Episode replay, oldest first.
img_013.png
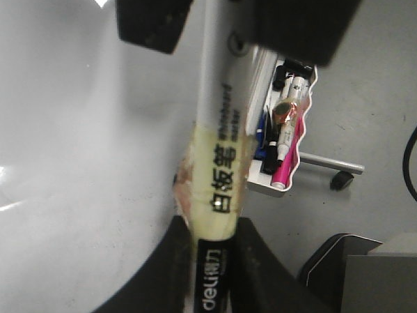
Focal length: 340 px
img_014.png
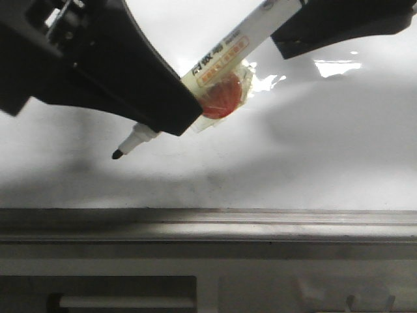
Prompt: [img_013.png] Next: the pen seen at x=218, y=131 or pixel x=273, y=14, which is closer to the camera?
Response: Pixel x=273, y=14

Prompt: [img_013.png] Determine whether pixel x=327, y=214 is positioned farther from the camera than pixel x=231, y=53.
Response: Yes

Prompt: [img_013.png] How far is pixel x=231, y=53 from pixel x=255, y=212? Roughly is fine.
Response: 0.99 m

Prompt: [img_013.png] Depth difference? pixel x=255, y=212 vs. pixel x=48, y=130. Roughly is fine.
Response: 0.88 m

